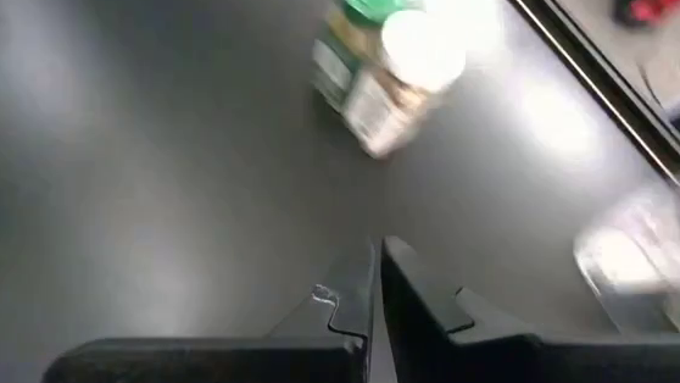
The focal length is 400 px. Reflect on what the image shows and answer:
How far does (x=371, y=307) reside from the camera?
0.233ft

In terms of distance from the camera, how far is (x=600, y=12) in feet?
5.661

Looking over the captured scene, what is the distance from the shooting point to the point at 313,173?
0.311m

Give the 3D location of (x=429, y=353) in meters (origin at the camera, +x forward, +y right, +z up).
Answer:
(0.066, 0.015, -0.027)

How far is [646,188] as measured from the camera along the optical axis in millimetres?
372

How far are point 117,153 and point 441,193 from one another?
0.250 metres

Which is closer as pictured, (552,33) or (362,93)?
(362,93)

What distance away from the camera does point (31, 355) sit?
0.787ft

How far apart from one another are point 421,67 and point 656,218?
0.293 meters

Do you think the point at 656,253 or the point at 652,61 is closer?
the point at 656,253

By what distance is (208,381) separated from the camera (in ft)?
0.114

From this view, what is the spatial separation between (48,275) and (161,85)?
15.4 centimetres

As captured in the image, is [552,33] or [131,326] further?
[552,33]

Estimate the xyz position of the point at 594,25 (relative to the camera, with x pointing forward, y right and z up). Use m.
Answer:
(1.693, 1.111, 0.727)

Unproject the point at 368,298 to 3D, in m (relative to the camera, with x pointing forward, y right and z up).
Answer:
(0.071, 0.005, -0.019)

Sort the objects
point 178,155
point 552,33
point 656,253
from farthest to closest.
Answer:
point 552,33 → point 656,253 → point 178,155

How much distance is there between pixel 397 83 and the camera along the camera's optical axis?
0.243 meters

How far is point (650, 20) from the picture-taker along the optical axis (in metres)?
1.683

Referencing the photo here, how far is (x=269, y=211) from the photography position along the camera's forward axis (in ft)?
0.968

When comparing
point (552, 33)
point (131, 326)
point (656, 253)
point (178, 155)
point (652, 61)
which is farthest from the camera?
point (652, 61)

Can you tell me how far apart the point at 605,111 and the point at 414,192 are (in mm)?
234

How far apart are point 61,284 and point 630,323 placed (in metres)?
0.424

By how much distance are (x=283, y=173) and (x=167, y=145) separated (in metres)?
0.088
